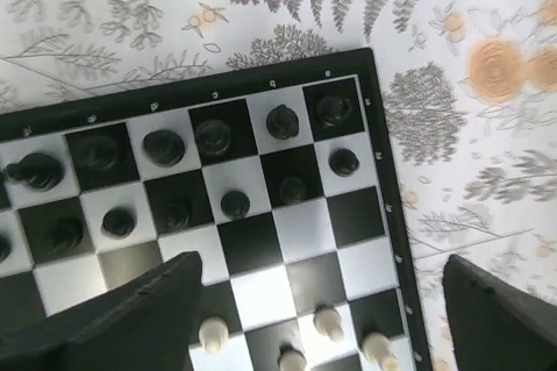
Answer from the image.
Is the black pawn at pixel [164, 148] less than 240 millimeters away from the gripper tips or not?
yes
What's the remaining forward stroke to the white pawn at pixel [376, 347]?
29 millimeters
am i left of the white pawn at pixel [376, 347]
yes
Still short of the board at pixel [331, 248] after the jaws advance 100 millimeters straight ahead?
no
how far is the board off the gripper centerline, left or right?
6 millimeters to the right
